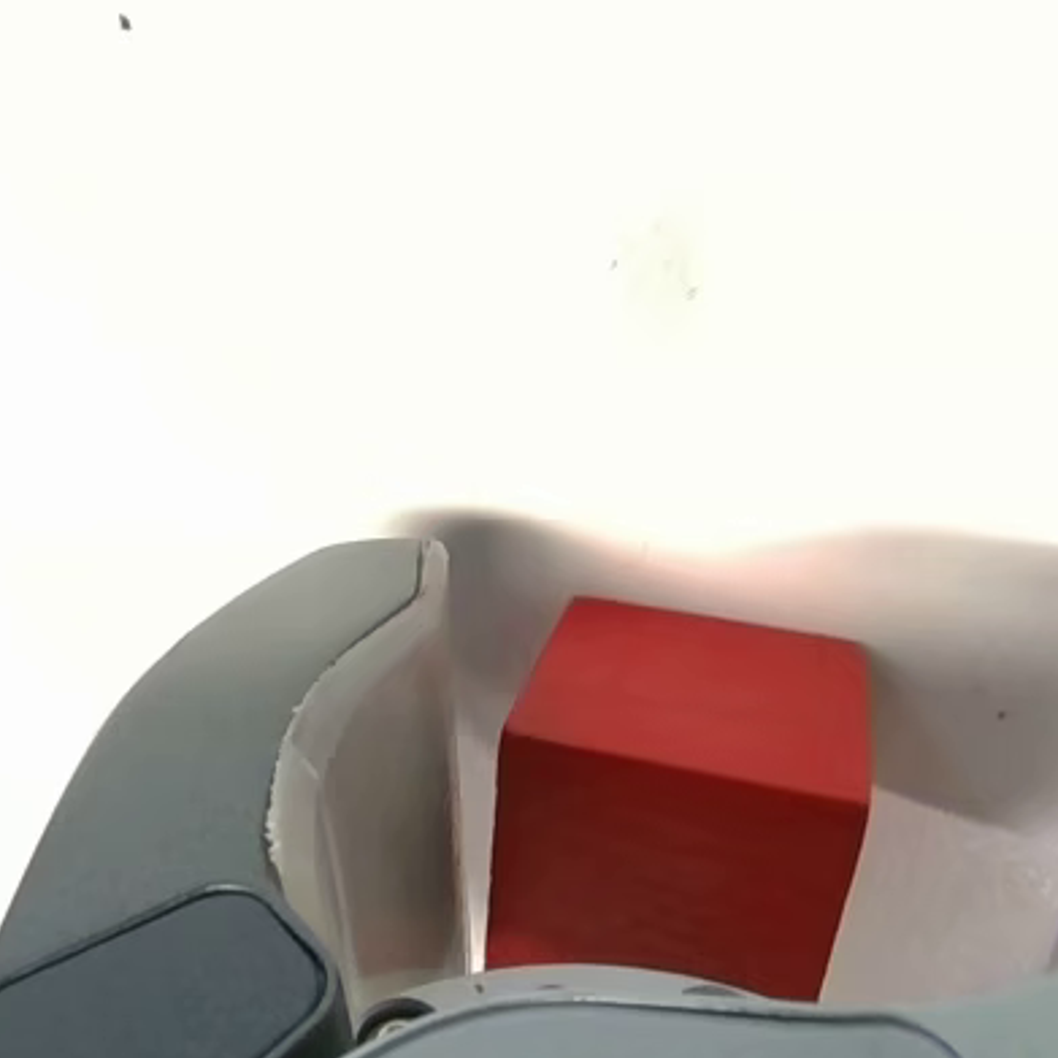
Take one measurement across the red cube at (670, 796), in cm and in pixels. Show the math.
Actual size ≈ 3.9 cm
Endpoints: (499, 779), (865, 817)
Apparent size = √((865 - 499)² + (817 - 779)²) = 368 px
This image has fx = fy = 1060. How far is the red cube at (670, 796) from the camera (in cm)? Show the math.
Distance from the camera = focal length · actual size / apparent size = 1060 · 3.9 / 368 = 11.2 cm
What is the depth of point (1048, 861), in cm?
15.0
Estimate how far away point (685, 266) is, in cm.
12.9
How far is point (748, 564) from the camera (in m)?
0.144
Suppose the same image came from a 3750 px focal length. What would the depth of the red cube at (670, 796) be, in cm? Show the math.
Distance from the camera = focal length · actual size / apparent size = 3750 · 3.9 / 368 = 39.7 cm
